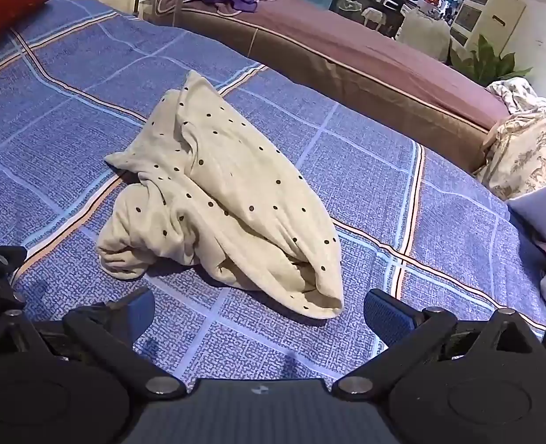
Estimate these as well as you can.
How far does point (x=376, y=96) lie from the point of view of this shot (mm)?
847 mm

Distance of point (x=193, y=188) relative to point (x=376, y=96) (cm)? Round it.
76 cm

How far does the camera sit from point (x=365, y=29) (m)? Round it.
1.11 m

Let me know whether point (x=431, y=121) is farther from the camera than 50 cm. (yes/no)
yes

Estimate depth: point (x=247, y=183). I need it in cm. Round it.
28 cm

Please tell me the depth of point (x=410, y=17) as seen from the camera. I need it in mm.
2067 mm

